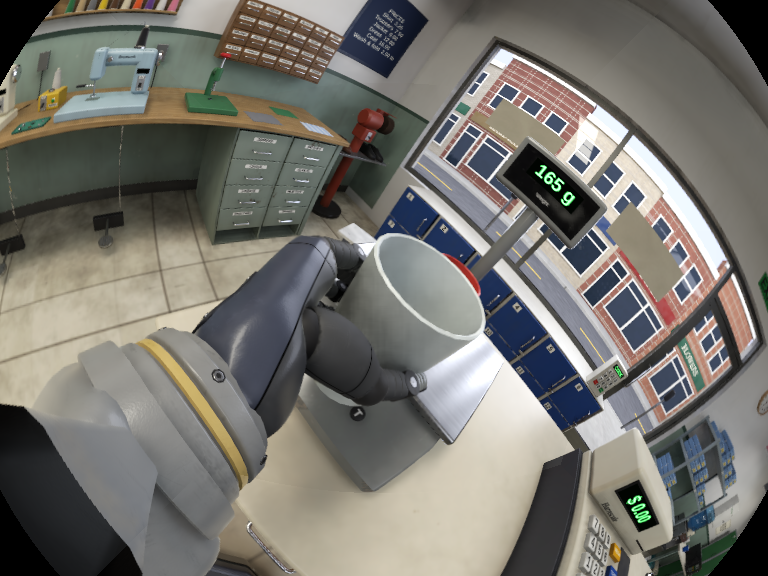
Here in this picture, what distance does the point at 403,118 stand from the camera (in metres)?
2.382

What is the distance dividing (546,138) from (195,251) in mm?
2835

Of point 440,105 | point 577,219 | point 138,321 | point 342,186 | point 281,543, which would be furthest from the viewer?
point 342,186

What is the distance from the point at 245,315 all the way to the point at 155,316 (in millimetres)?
1454

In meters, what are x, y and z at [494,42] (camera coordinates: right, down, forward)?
(1.094, -2.431, 1.601)

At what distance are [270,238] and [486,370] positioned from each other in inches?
73.10

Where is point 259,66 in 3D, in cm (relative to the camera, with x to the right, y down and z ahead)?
(-82.0, -145.9, 114.2)

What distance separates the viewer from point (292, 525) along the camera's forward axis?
0.190 metres

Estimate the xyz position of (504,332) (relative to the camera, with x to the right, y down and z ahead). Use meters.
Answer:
(0.891, 0.329, 1.776)

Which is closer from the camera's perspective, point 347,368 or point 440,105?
point 347,368

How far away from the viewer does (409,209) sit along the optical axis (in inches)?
81.62

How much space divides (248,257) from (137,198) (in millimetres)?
1134

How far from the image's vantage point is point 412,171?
2553mm

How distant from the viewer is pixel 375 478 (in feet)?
0.789

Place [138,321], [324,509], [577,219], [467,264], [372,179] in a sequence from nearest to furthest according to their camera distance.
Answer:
[324,509] < [577,219] < [138,321] < [467,264] < [372,179]

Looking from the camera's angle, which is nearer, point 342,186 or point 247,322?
point 247,322

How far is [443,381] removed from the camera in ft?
1.048

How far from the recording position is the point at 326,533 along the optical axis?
0.199m

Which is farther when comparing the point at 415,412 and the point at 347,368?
the point at 415,412

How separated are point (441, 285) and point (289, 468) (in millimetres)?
265

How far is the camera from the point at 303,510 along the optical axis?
0.209 meters

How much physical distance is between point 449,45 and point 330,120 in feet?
5.021

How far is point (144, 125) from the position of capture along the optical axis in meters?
0.989
